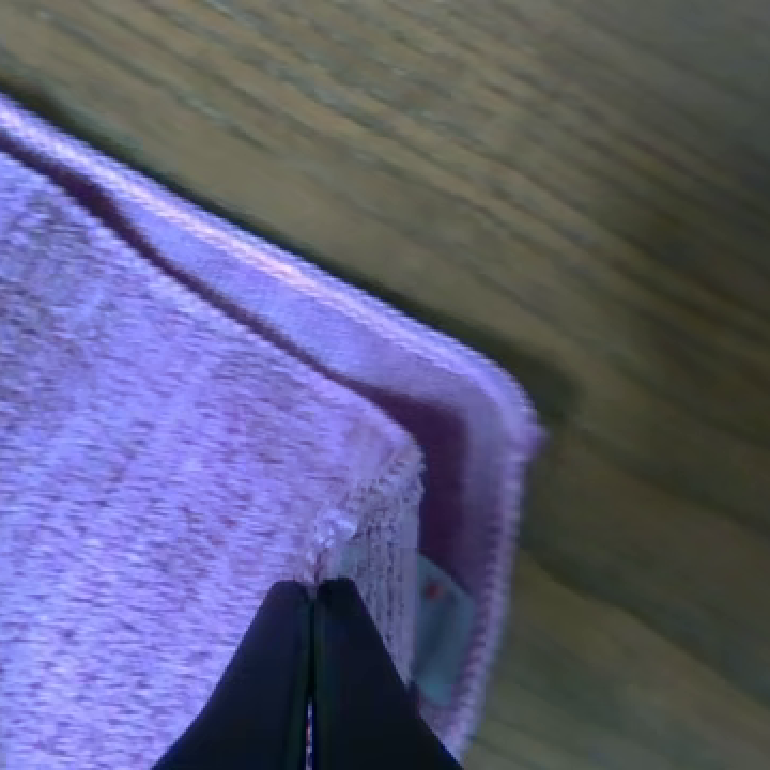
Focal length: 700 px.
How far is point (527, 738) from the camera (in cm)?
13.3
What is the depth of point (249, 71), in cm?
14.1
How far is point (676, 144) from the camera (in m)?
0.145
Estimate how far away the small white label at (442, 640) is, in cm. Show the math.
Real size ≈ 2.5 cm
Edges: (439, 709), (446, 572)
Apparent size = √((446 - 439)² + (709 - 572)²) = 137 px
Distance = focal length × real size / apparent size = 700 × 2.5 / 137 = 12.8 cm
